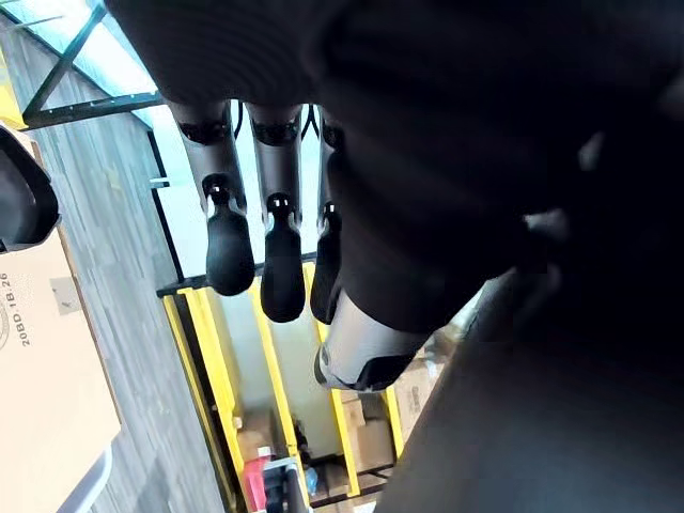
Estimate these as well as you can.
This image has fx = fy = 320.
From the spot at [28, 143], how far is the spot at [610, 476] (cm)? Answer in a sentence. Taking depth into account, the spot at [28, 143] and the spot at [610, 476] are 55.1 cm apart.
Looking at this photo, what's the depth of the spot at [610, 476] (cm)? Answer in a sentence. Along the camera's viewing axis, the spot at [610, 476] is 7.9 cm out.
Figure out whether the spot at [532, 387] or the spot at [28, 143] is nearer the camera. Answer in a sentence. Out of the spot at [28, 143] and the spot at [532, 387], closest to the camera is the spot at [532, 387].
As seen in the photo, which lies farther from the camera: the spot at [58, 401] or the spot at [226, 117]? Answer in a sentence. Of the spot at [58, 401] and the spot at [226, 117], the one farther from the camera is the spot at [58, 401].
